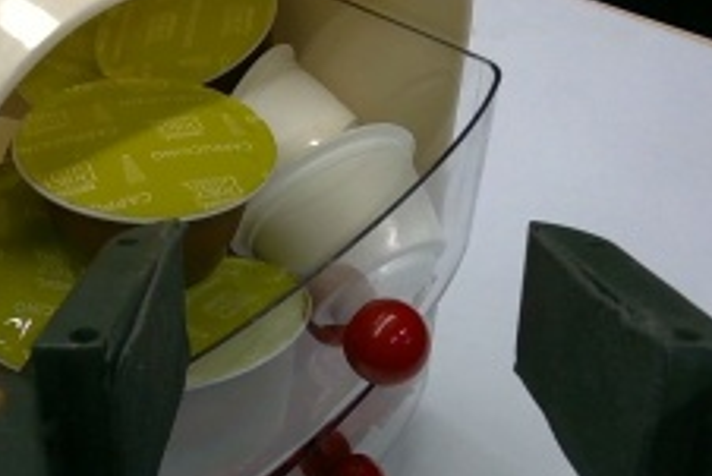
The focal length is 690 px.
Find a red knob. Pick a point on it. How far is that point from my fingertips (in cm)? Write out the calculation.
Where the fingertips would meet: pixel (360, 269), depth ≈ 11.4 cm
Red knob: pixel (389, 342), depth ≈ 12.4 cm
Forward = object depth - fingertip depth = 12.4 - 11.4 = 1.0 cm
Right of the fingertips ≈ 0.6 cm
Down from the fingertips ≈ 1.4 cm
Straight-line distance = sqrt(forward^2 + right^2 + down^2) = sqrt(1.0^2 + 0.6^2 + 1.4^2) = 1.8 cm
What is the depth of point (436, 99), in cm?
16.5
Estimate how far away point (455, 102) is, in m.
0.161
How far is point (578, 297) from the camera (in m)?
0.085
